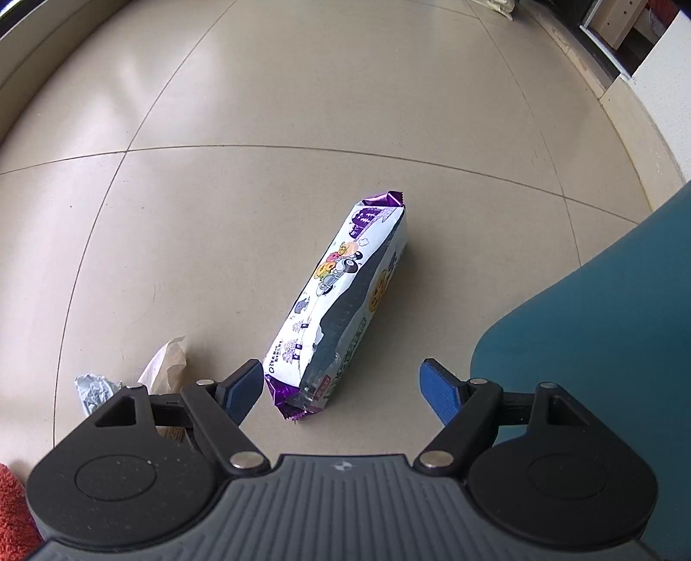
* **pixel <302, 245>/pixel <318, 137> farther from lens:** pixel <318, 137>
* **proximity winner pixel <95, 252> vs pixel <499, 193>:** pixel <95, 252>
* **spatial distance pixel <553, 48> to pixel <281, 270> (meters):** 0.922
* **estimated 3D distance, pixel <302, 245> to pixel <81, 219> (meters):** 0.278
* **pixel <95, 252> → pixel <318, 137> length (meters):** 0.284
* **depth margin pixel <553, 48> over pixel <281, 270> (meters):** 0.266
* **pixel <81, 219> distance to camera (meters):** 0.283
